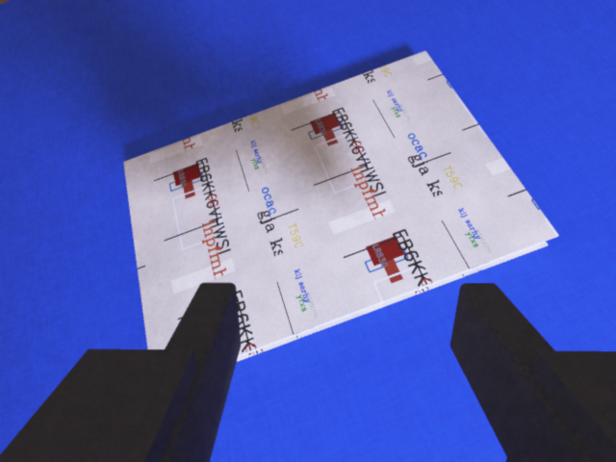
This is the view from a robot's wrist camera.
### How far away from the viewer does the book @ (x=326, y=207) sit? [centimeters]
20 cm

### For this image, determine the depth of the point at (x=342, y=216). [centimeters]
20 cm

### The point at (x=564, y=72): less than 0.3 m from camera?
yes

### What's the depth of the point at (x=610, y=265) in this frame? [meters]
0.18 m

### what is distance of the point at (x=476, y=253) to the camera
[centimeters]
18 cm

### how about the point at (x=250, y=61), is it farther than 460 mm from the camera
no

